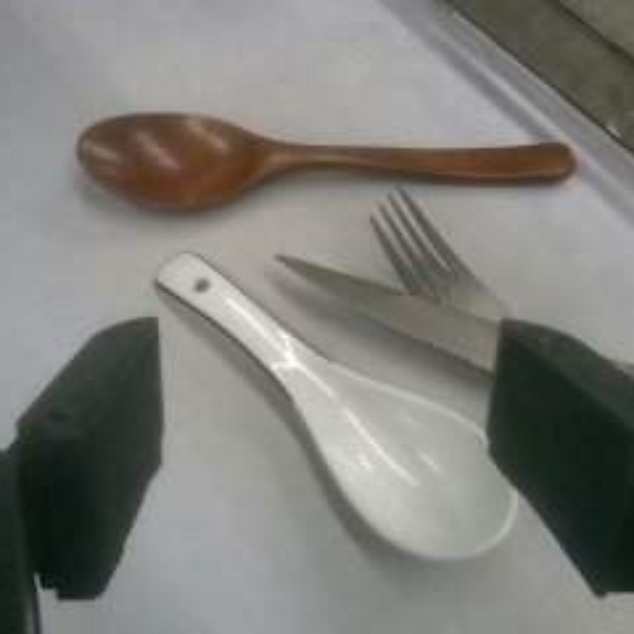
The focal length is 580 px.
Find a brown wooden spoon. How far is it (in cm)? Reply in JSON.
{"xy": [175, 162], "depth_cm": 20.2}
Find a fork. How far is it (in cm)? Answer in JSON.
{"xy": [439, 281], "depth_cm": 20.0}
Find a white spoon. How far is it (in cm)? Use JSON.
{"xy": [405, 453], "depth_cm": 16.9}
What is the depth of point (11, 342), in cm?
19.4
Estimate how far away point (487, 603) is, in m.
0.16
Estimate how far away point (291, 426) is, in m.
0.18
